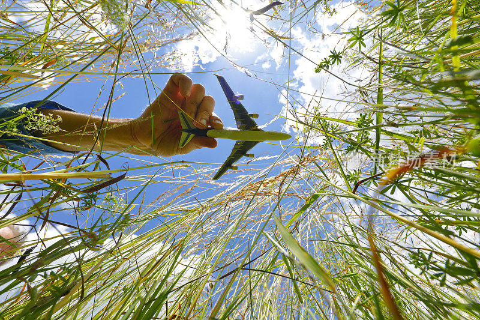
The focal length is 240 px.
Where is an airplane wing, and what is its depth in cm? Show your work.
Pixel: (237, 108)
Edge pixels: (216, 74), (250, 129)
Apparent span = √((250 - 216)² + (129 - 74)²) = 65 px
Physical span ≈ 9.5 cm
Distance from the camera = focal length × physical span / apparent span = 240 × 9.5 / 65 = 35.1 cm
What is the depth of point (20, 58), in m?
0.21
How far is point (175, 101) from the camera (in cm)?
40.7
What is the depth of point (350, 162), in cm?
22.2
